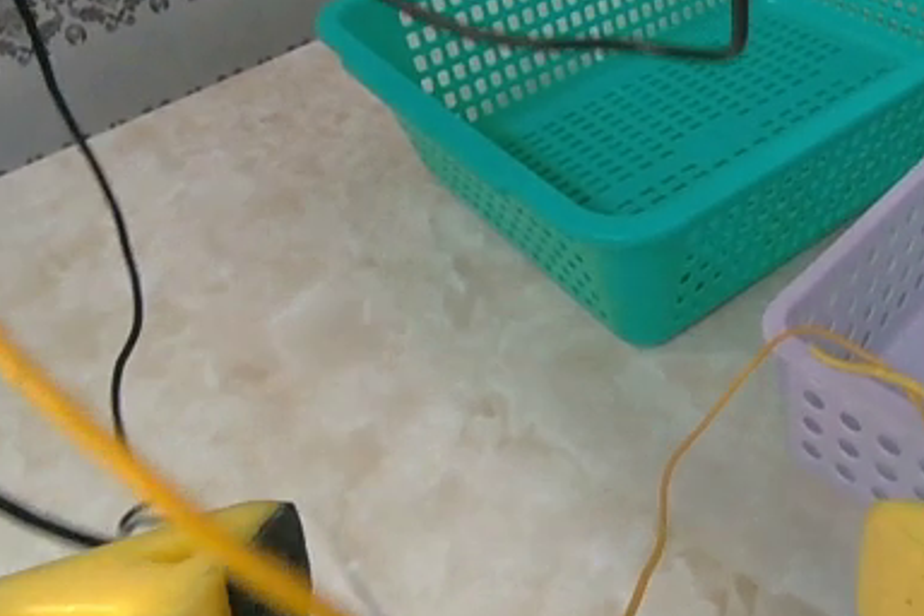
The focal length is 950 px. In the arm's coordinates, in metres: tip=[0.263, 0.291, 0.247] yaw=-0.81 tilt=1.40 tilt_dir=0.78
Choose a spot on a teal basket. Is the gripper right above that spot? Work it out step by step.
Teal basket: at (641, 167)
Spot straight below the gripper: below the picture
Offset right in the picture ≈ 0.015 m
Offset up in the picture ≈ 0.381 m
Picture right, in the arm's axes = (cos(yaw), sin(yaw)) = (cos(-0.81), sin(-0.81)) = (0.689, -0.724)
Picture up, in the arm's axes = (-sin(yaw), cos(yaw)) = (0.724, 0.689)
Move = offset right × picture right + offset up × picture up = 0.015 × (0.689, -0.724) + 0.381 × (0.724, 0.689) = (0.286, 0.252) m
Target = tip + move = (0.263, 0.291) + (0.286, 0.252) = (0.549, 0.543) m
Distance to move = √(0.286² + 0.252²) = 0.381 m
Lined up (within 0.02 m)? 0.381 ≥ 0.02, so no
